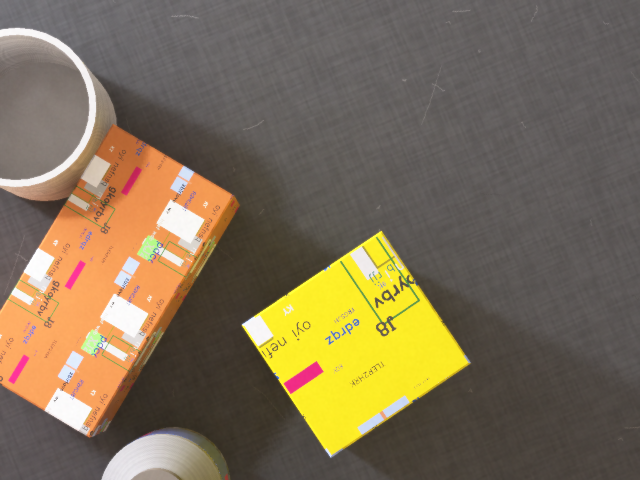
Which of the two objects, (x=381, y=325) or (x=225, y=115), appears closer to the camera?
(x=381, y=325)

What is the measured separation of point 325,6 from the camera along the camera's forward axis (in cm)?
106.8

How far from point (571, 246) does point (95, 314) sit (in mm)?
245

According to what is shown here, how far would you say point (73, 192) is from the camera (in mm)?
988

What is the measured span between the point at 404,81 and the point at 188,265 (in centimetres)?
15.9

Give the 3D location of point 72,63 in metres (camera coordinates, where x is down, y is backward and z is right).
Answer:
(-0.085, -1.020, -0.119)

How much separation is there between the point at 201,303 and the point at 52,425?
96mm

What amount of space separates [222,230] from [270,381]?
0.263 feet

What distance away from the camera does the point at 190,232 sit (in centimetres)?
98.8

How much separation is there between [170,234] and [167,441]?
3.80 inches

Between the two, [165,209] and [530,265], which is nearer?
[165,209]

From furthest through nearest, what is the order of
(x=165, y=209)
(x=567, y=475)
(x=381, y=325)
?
(x=567, y=475) > (x=165, y=209) > (x=381, y=325)

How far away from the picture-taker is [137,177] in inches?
38.93

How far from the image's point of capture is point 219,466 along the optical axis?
3.270 ft

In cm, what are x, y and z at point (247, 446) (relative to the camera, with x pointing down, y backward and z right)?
(10.3, -105.8, -3.6)

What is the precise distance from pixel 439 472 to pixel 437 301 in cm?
8.5

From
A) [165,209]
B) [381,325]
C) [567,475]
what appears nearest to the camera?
[381,325]

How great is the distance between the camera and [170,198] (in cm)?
98.8

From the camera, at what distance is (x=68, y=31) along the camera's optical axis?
1.067m

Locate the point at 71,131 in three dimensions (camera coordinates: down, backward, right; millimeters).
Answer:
(-54, -1061, -124)

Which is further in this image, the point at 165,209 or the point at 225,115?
the point at 225,115

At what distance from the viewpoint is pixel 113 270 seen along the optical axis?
0.987m

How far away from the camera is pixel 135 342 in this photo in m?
0.985
